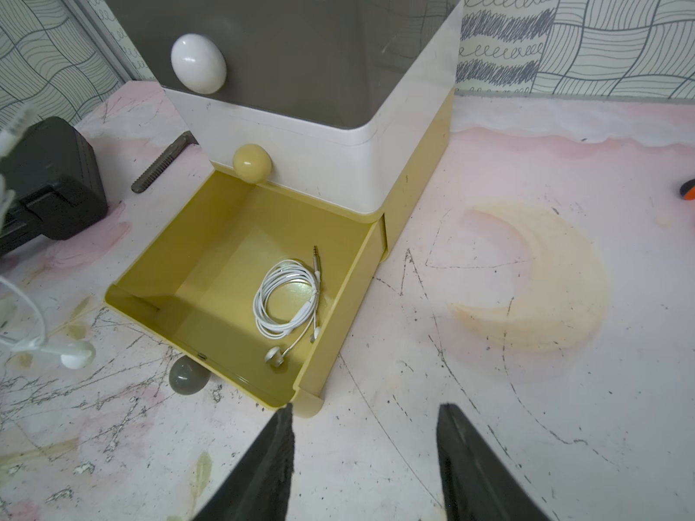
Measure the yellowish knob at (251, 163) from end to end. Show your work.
True span ≈ 2.8 cm
Edge pixels: (242, 179), (262, 148)
Span in the image = √((262 − 242)² + (179 − 148)²) = 37 px
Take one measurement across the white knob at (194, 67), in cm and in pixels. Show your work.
True span ≈ 2.8 cm
Edge pixels: (180, 80), (217, 47)
Span in the image = √((217 − 180)² + (80 − 47)²) = 50 px
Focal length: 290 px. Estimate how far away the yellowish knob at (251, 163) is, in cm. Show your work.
Depth = focal length × true span / span in the image = 290 × 2.8 / 37 = 21.9 cm
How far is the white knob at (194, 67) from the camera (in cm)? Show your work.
Depth = focal length × true span / span in the image = 290 × 2.8 / 50 = 16.2 cm
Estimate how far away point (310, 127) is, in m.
0.184
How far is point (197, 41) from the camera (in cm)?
16.5
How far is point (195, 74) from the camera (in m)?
0.168
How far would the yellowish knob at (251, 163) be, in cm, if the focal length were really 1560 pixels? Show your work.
Depth = focal length × true span / span in the image = 1560 × 2.8 / 37 = 118.1 cm
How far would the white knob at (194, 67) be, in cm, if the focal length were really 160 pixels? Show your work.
Depth = focal length × true span / span in the image = 160 × 2.8 / 50 = 9.0 cm
